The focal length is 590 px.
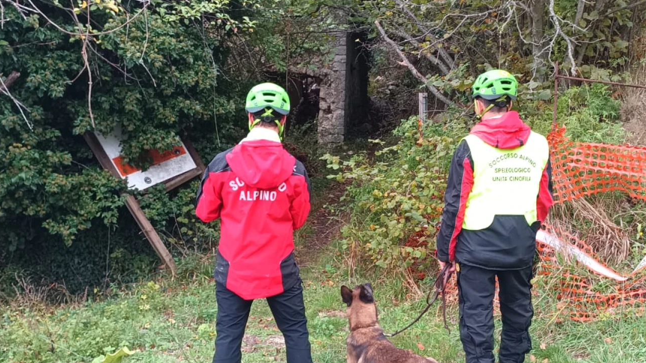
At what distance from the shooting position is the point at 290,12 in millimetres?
10363

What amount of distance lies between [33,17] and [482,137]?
16.1 ft

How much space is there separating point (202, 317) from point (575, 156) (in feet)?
14.0

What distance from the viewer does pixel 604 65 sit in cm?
757

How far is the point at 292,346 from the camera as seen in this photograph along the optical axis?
3.81 meters

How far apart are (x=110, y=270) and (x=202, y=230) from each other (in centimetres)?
142

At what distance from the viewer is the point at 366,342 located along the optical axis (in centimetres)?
409

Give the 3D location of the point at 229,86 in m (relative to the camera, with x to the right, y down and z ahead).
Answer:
(-1.54, -1.57, 10.00)

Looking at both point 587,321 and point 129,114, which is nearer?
point 587,321

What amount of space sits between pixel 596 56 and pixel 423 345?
4.79 meters

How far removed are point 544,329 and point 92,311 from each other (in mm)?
5042

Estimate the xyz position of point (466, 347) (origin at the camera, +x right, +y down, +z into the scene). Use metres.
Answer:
(0.95, 1.10, 3.81)

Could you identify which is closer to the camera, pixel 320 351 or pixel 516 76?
pixel 320 351

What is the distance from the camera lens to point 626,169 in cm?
528

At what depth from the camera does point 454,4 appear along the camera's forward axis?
7.67 metres

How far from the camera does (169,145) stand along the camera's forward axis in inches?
336

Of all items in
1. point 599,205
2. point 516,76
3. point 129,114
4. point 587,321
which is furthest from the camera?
point 129,114

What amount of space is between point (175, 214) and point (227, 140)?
5.09ft

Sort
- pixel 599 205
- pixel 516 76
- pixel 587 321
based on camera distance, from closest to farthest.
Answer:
pixel 587 321
pixel 599 205
pixel 516 76

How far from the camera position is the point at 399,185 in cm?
661

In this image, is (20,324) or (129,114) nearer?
(20,324)

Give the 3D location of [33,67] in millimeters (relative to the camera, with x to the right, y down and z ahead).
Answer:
(-3568, -1401, 7606)

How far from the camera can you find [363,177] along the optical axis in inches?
266
